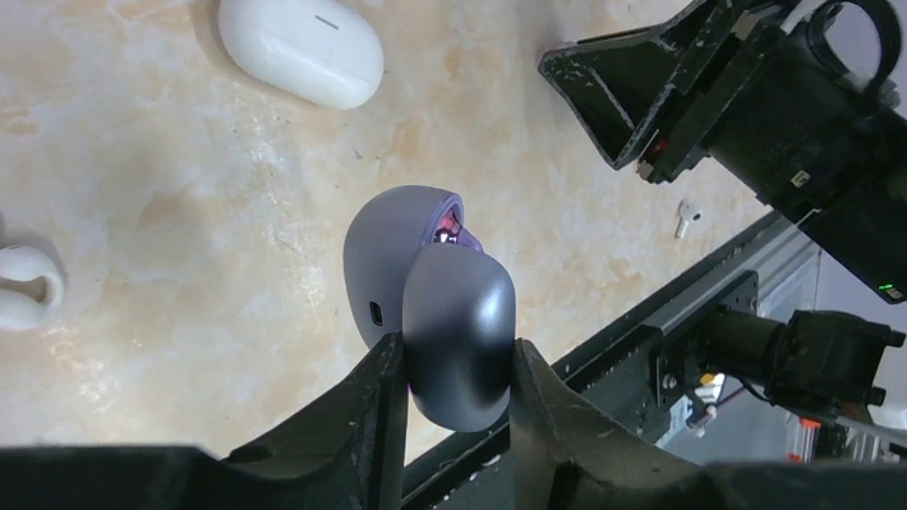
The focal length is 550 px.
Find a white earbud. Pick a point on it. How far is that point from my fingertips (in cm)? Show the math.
Where the fingertips would meet: at (456, 353), depth ~ 14.9 cm
White earbud: at (12, 312), depth ~ 17.5 cm
Forward = object depth - fingertip depth = 17.5 - 14.9 = 2.6 cm
Right of the fingertips ~ -14.3 cm
Down from the fingertips ~ -0.9 cm
Distance = sqrt(forward**2 + right**2 + down**2) = sqrt(2.6**2 + (-14.3)**2 + (-0.9)**2) = 14.6 cm
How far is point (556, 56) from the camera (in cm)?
30.2
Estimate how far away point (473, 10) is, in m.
0.281
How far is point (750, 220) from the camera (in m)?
0.569
